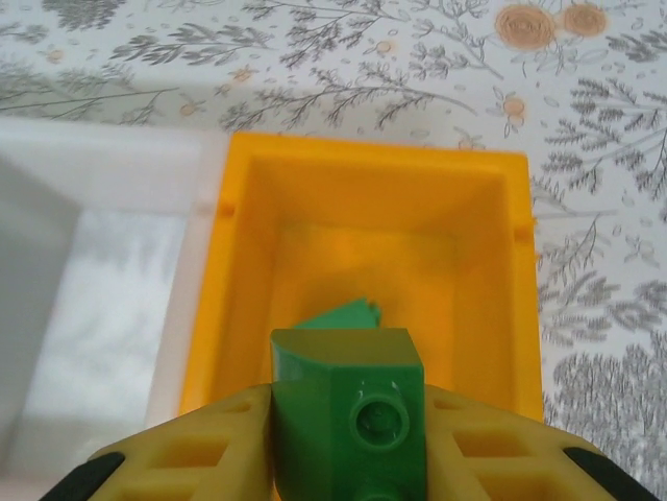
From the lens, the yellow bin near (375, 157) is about 16.3 cm away.
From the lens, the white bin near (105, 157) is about 17.6 cm away.
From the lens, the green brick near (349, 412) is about 6.6 cm away.
